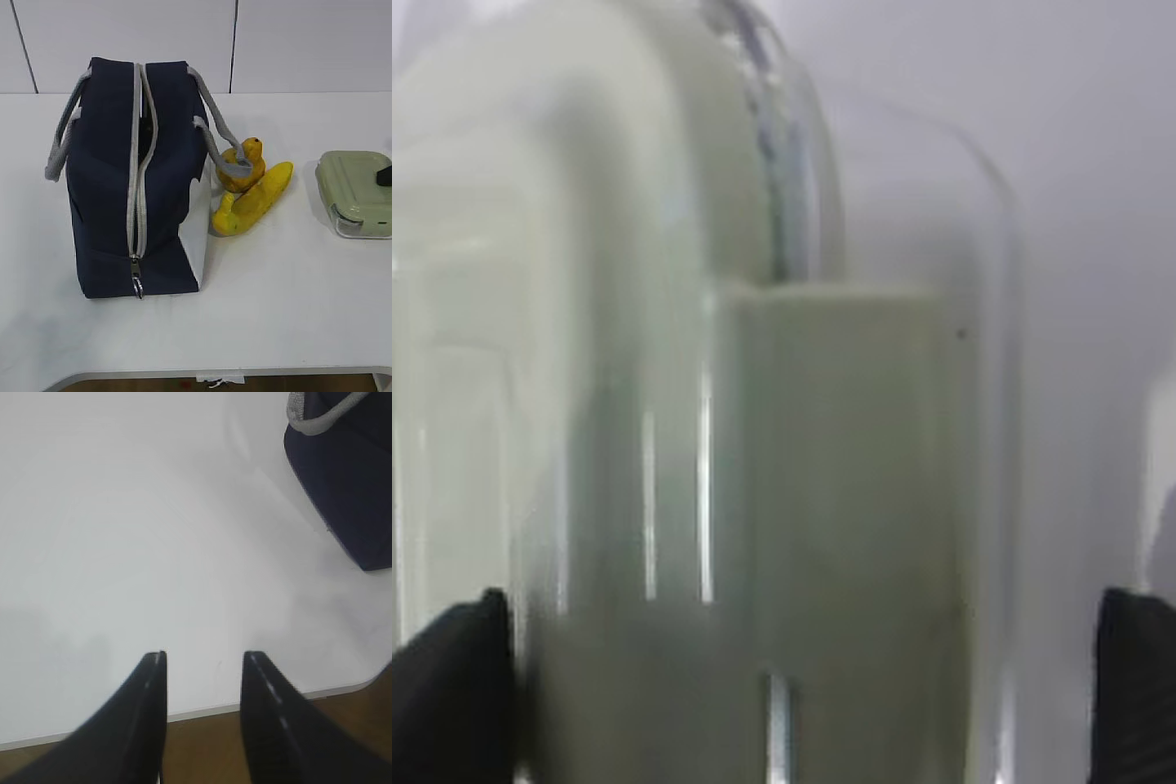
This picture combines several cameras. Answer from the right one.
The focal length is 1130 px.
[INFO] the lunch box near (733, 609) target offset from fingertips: Left by 6 mm, up by 18 mm, back by 17 mm.
